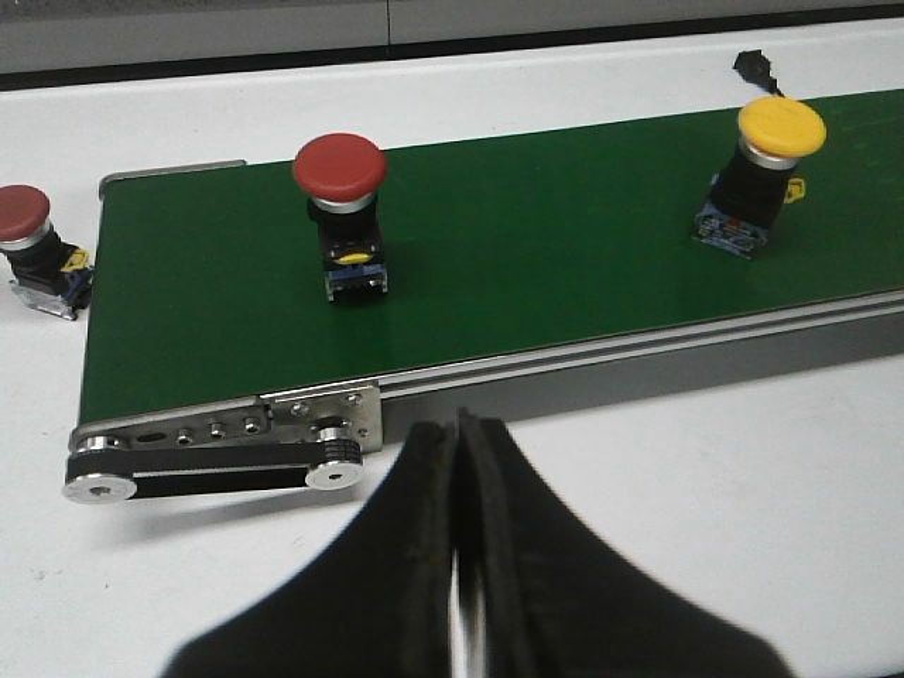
Prompt: Say the depth of the yellow button at [780, 126]. Round it. Reply in plain English.
Response: The estimated depth of the yellow button at [780, 126] from the camera is 12 inches.

Prompt: Let me know whether the red button at [341, 168] exceeds 0.7 inches in width. True or false?
Response: true

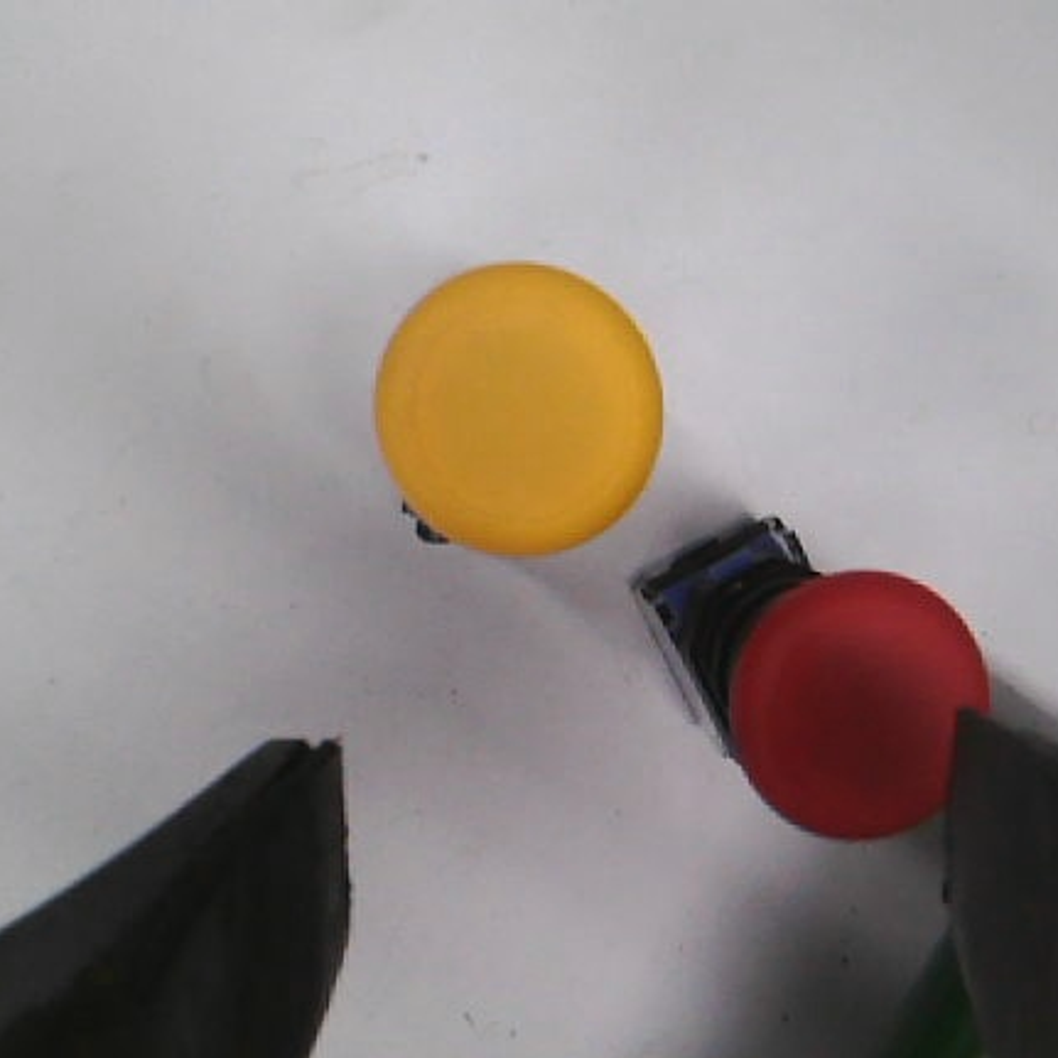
Prompt: Say the depth of the red button at [857, 668]. Round it. Reply in plain English.
Response: The estimated depth of the red button at [857, 668] from the camera is 7 inches.

Prompt: Let me know whether the yellow button at [521, 406] exceeds 2.3 inches in width. True or false?
Response: false

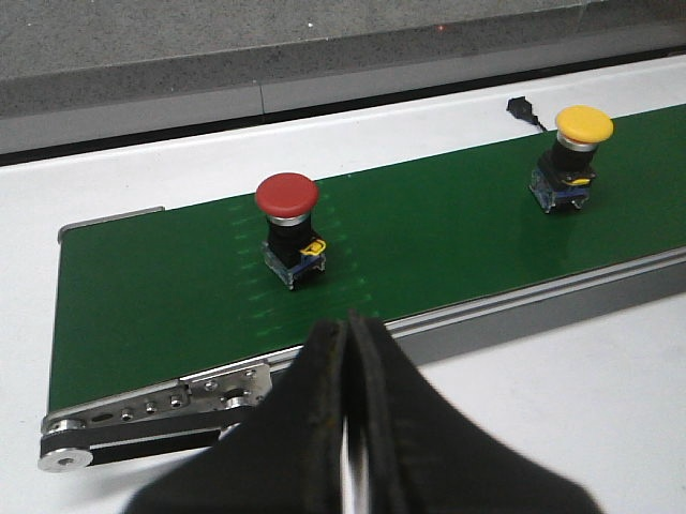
Prompt: Say the depth of the red button at [286, 195]. Round it. Reply in plain English.
Response: The estimated depth of the red button at [286, 195] from the camera is 12 inches.

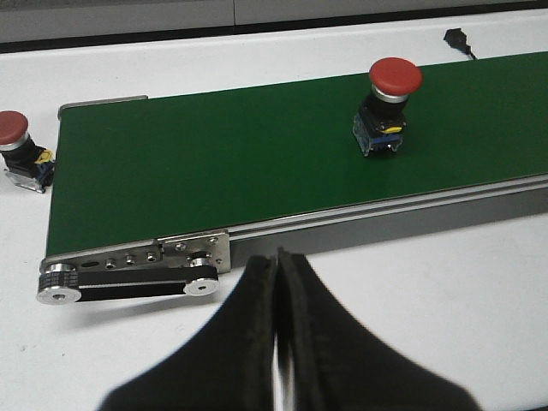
Prompt: Say the depth of the red button at [392, 74]. Round it. Reply in plain English.
Response: The estimated depth of the red button at [392, 74] from the camera is 12 inches.

